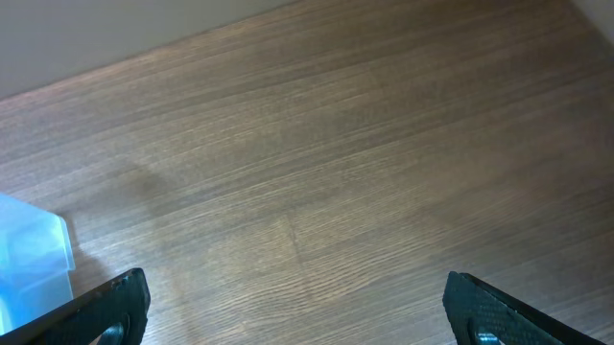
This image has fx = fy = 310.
<question>To center the gripper on the bin near (34, 254), go left or right?</question>
<answer>Left.</answer>
<question>Measured only along the gripper's pointing direction, how far away from the fingertips is the bin near (34, 254)? A rough figure will do.</question>
<answer>0.15 m.</answer>
